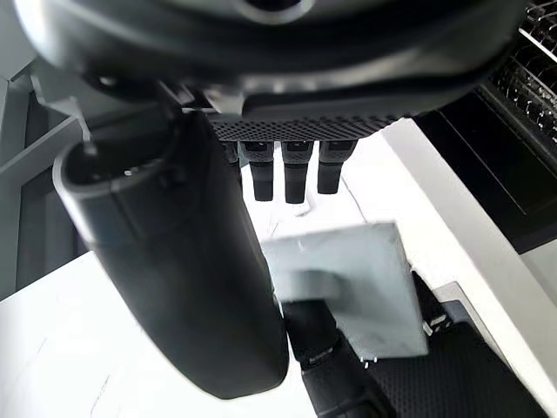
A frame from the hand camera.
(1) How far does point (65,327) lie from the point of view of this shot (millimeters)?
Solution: It's roughly 913 millimeters from the lens.
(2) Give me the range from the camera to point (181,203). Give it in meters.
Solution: Around 0.048 meters.
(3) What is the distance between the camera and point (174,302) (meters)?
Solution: It's roughly 0.054 meters from the lens.
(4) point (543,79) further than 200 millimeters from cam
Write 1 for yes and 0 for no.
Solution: 1
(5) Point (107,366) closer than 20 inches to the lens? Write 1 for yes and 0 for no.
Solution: 0
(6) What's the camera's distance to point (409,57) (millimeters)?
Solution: That's 45 millimeters.
